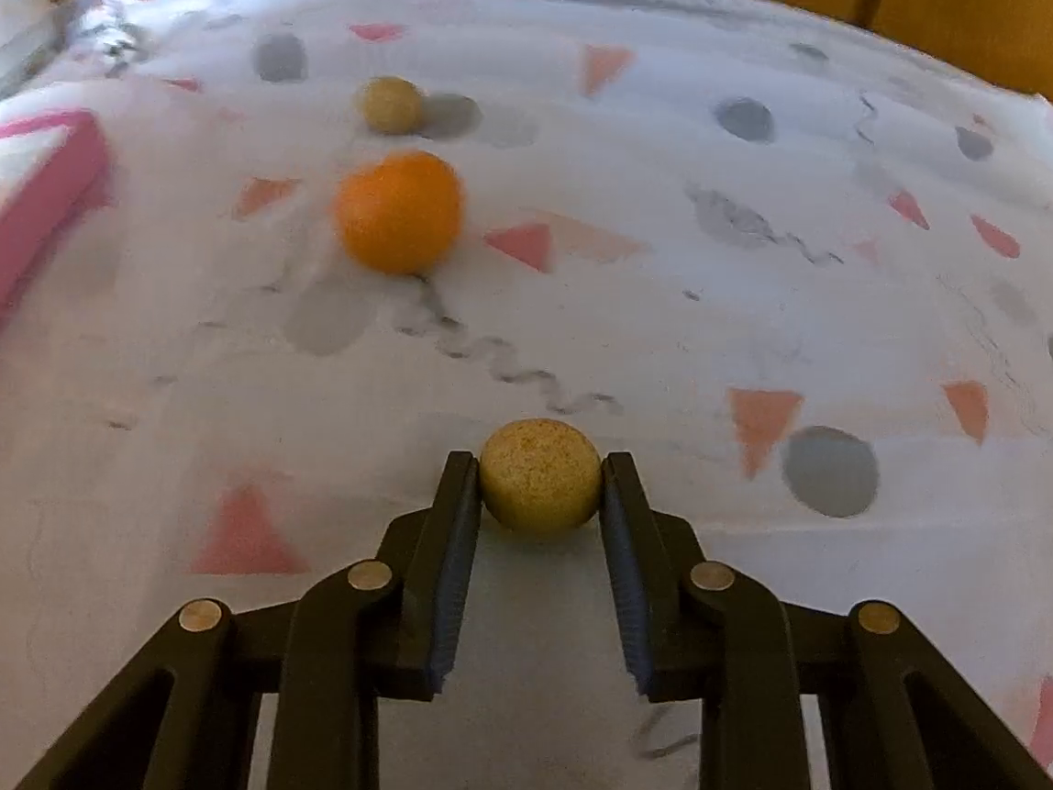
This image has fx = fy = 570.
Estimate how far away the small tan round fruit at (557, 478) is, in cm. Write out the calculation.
Actual span ≈ 2.5 cm
Endpoints: (479, 478), (602, 478)
Span in pixels = 602 - 479 = 123 px
Depth = focal length * actual span / span in pixels = 570 * 2.5 / 123 = 11.6 cm
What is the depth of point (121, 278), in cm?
16.0
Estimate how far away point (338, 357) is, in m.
0.150
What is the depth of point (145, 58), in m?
0.282
